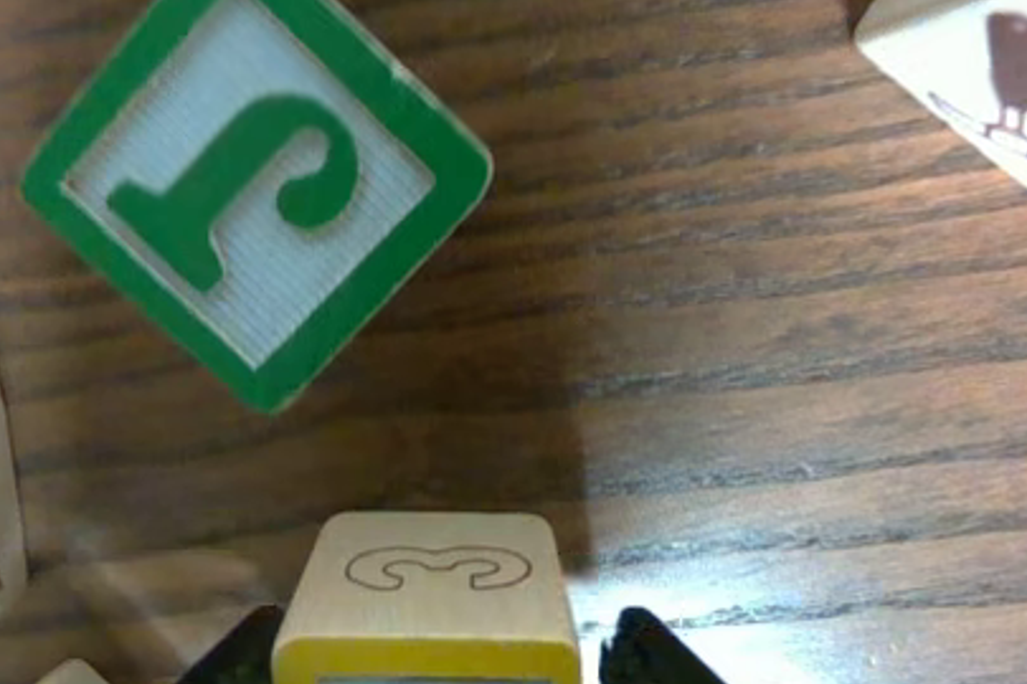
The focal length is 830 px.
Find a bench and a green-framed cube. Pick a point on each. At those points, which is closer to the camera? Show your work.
Bench: at (843, 414), depth ≈ 10.2 cm
Green-framed cube: at (254, 160), depth ≈ 6.8 cm
Depths: 6.8 < 10.2
Answer: green-framed cube
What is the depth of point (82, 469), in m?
0.11
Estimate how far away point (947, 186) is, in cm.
9.6
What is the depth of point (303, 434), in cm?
10.5
